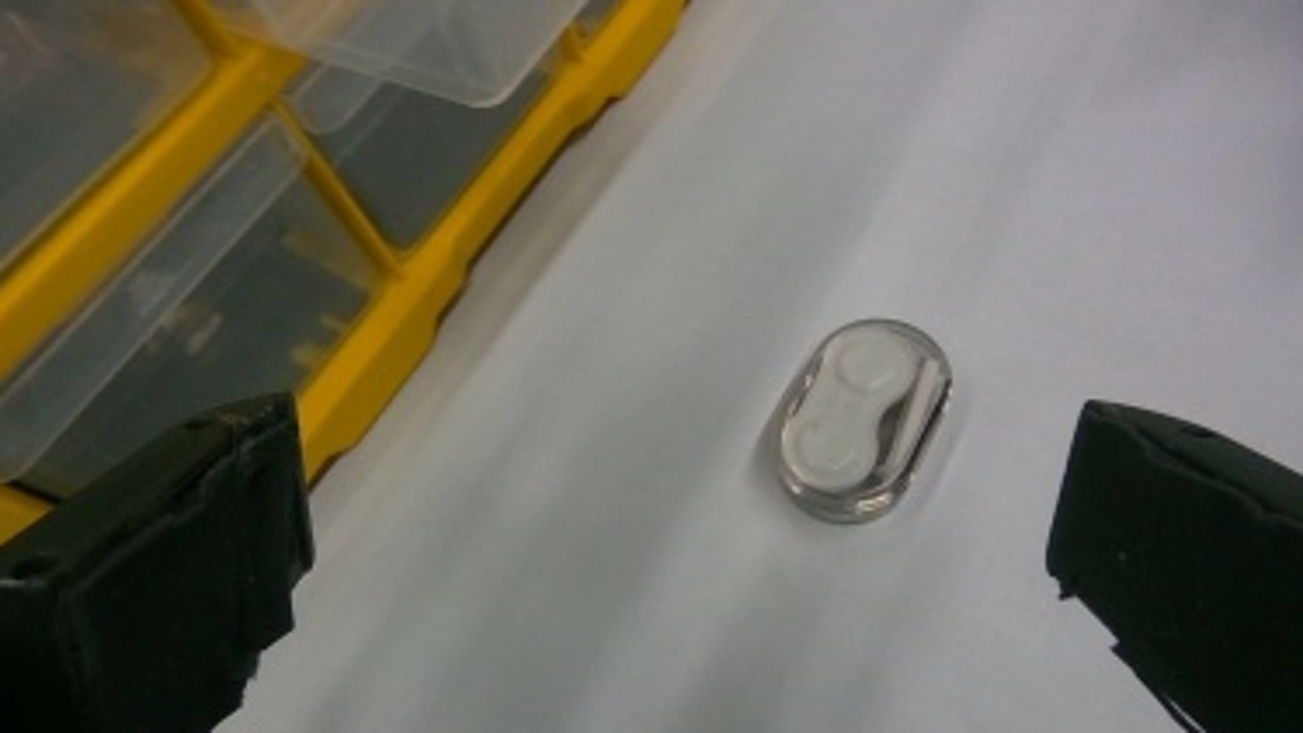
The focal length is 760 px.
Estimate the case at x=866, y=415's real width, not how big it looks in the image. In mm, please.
42 millimetres wide.
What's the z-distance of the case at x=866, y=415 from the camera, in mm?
Approximately 222 millimetres.
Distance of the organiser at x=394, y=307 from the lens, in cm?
I'd say 27.0 centimetres.
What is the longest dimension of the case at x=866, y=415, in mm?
About 66 millimetres, I think.
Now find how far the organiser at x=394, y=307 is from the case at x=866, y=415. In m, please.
About 0.165 metres apart.
